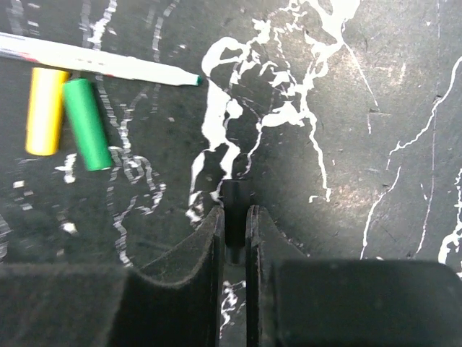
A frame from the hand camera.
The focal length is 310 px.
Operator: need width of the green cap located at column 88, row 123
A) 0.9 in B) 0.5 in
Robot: B) 0.5 in
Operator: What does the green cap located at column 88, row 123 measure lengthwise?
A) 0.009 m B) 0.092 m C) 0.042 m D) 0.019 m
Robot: C) 0.042 m
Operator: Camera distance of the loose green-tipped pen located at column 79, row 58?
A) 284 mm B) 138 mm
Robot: B) 138 mm
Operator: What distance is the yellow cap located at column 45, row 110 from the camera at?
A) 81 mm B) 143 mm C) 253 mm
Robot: B) 143 mm
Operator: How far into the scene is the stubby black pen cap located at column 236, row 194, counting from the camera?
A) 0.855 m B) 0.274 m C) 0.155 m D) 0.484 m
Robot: C) 0.155 m
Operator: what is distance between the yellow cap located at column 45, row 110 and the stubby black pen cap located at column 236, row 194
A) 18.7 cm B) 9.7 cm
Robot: B) 9.7 cm
